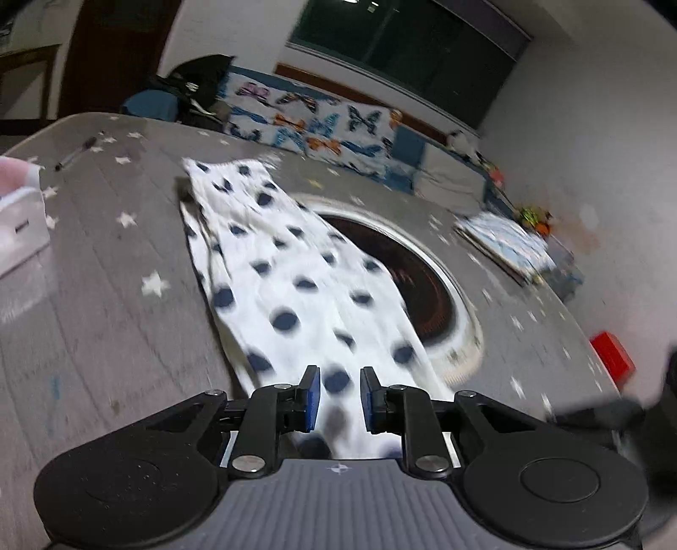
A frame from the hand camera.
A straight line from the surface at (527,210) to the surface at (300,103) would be 5.6 feet long.
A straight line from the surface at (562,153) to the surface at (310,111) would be 6.0 feet long.
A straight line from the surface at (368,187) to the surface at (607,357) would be 4.7 feet long.
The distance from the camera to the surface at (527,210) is 6.5 feet.
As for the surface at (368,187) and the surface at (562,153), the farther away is the surface at (562,153).
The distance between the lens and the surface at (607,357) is 3.6 feet.
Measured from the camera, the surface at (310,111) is 5.3 feet away.
